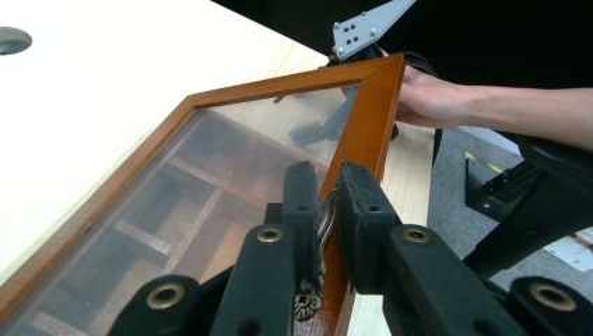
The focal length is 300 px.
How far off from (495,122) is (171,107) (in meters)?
0.374

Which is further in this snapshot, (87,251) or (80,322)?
(87,251)

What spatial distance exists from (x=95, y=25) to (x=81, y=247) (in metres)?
0.320

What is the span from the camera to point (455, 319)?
0.049m

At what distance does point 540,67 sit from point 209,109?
0.681m

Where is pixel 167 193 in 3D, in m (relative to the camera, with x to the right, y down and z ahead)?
(-0.098, 0.019, 0.229)

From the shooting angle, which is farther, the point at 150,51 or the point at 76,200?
the point at 150,51

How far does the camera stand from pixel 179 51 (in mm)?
406

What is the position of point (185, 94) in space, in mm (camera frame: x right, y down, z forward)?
(-134, -89, 365)

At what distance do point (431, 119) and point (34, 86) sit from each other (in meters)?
0.441

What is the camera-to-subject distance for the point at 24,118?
11.39 inches

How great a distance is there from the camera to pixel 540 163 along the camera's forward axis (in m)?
0.349

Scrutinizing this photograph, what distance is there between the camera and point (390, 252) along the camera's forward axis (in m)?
0.071

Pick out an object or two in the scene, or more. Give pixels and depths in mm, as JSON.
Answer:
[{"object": "small brass clasp", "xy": [308, 301], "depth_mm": 84}]

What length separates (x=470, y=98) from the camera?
339mm

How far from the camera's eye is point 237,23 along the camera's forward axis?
0.480 metres

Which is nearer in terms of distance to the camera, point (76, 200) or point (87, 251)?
point (87, 251)

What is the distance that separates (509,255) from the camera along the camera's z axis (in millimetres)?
491
